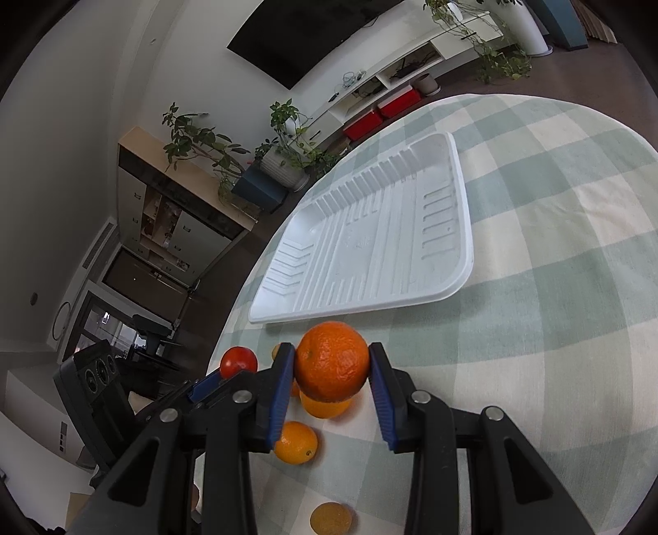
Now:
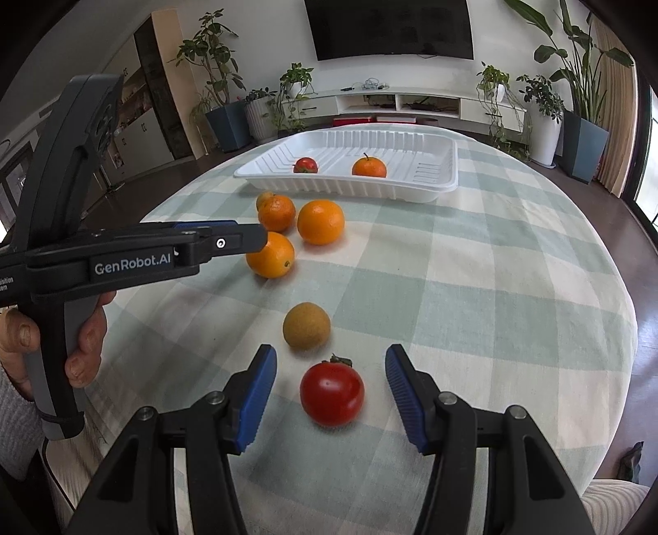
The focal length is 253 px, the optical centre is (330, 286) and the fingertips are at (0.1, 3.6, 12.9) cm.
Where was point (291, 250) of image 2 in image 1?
[312, 436]
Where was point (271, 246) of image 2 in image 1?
[289, 442]
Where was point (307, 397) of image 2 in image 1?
out of view
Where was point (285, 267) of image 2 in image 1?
[308, 456]
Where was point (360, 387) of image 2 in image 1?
out of view
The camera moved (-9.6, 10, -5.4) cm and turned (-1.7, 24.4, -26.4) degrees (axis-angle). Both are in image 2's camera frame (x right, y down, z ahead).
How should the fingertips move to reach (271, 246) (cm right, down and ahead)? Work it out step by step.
In image 1: (289, 442)
Lens distortion: too large to triangulate
Estimated depth ~ 17.5 cm
Right of the camera = (x - centre x) * depth / focal length = (271 - 330) * 17.5 / 253 = -4.1 cm
Down from the camera = (y - centre y) * depth / focal length = (246 - 286) * 17.5 / 253 = -2.8 cm
From the fingertips = (right, down, depth) - fingertips = (-4.1, -2.8, 17.5) - (0.1, 3.6, 12.9) = (-4.2, -6.4, 4.6) cm
Between the fingers? no
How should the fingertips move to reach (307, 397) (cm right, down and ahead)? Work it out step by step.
In image 1: out of view, so can't triangulate
Estimated depth ~ 11.1 cm
Right of the camera ~ -1.1 cm
Down from the camera ~ 5.2 cm
From the fingertips = (right, down, depth) - fingertips = (-1.1, 5.2, 11.1) - (0.1, 3.6, 12.9) = (-1.2, 1.6, -1.8) cm
Between the fingers? maybe
